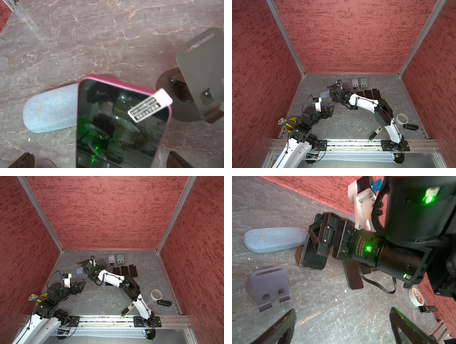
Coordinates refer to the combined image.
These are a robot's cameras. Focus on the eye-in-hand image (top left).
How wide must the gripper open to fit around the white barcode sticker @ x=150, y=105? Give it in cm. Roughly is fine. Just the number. 1
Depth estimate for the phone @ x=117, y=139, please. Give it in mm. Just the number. 118
